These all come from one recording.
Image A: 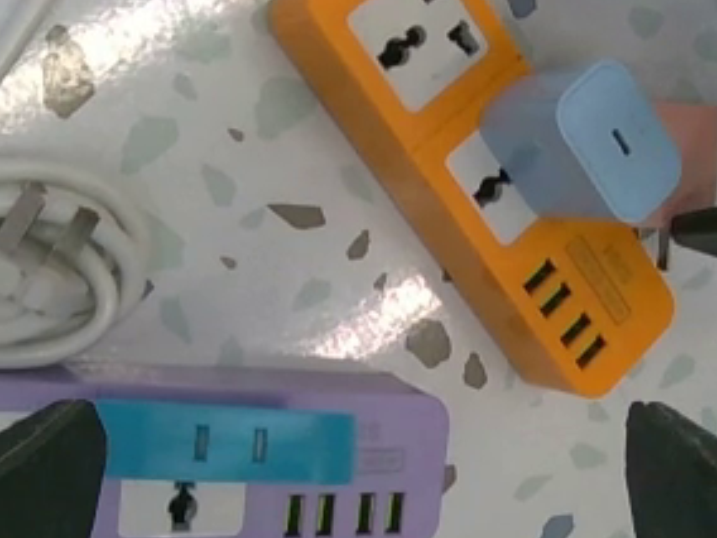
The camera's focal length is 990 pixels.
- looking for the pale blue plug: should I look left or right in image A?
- right
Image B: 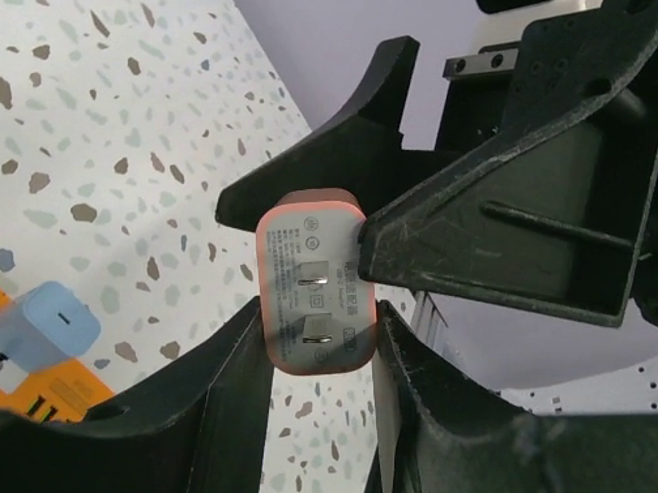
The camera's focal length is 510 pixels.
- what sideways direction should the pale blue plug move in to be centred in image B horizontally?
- right
